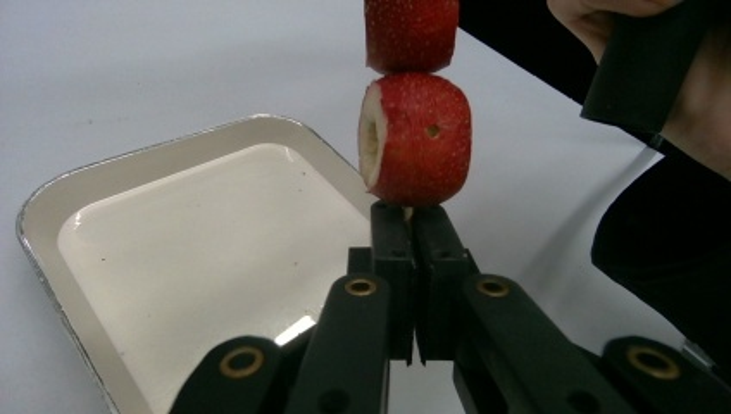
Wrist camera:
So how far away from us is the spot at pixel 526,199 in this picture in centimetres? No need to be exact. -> 28 cm.
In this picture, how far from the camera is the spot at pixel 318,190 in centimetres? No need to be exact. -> 23 cm.
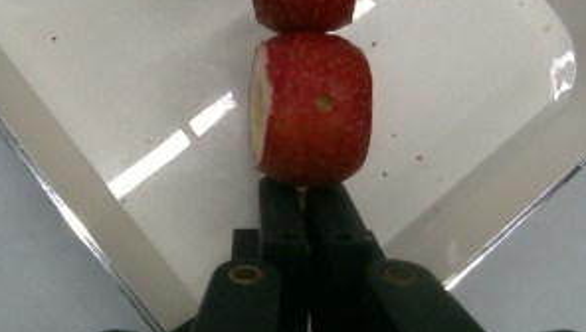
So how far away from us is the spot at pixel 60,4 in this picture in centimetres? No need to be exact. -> 11 cm.
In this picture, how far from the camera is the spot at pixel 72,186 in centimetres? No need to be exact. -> 9 cm.
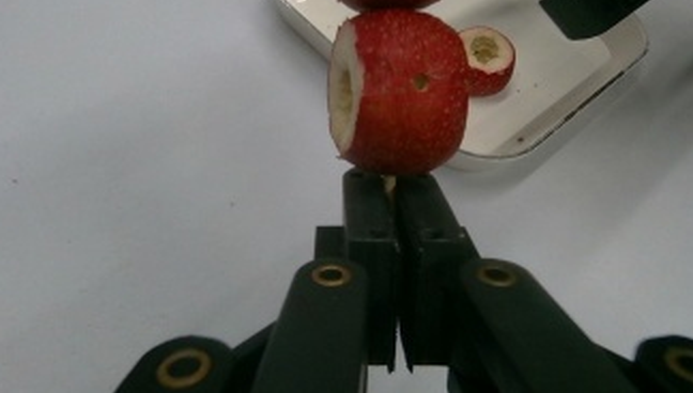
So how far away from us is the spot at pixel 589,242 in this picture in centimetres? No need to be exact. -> 18 cm.
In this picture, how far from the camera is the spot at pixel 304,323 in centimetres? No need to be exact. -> 6 cm.
